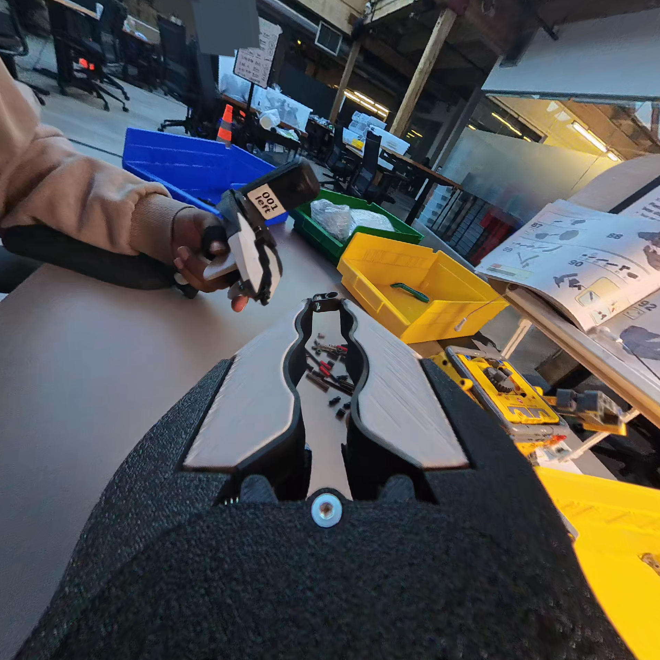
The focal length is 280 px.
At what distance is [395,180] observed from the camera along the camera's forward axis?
3.985 m

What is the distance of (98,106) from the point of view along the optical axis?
3.233 meters

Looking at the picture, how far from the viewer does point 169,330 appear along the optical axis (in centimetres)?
30.5

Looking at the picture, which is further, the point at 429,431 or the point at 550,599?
the point at 429,431

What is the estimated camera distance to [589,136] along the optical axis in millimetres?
3863

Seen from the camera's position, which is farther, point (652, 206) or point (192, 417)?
point (652, 206)

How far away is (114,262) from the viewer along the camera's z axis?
0.334 meters

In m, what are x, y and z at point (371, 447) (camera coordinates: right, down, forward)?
(0.010, 0.029, 0.069)

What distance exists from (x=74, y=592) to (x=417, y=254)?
0.674 meters

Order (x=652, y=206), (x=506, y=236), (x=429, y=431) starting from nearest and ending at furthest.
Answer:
(x=429, y=431) < (x=652, y=206) < (x=506, y=236)

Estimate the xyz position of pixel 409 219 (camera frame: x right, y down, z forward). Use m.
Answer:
(1.005, -1.383, 3.477)

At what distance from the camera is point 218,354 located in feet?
0.999

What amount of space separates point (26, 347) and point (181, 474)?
28.0 cm

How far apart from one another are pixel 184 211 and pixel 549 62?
6.085 metres

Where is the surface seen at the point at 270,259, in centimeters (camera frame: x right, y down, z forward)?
(-6.3, -7.5, 29.6)

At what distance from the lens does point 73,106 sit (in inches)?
114.51

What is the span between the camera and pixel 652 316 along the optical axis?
10.61 inches

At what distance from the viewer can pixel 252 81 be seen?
6.053ft

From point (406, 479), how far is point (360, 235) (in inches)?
19.99

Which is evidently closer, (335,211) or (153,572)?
(153,572)

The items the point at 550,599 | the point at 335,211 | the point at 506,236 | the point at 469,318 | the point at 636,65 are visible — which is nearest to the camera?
the point at 550,599

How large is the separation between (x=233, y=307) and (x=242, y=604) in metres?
0.264

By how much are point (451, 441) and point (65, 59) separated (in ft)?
16.897
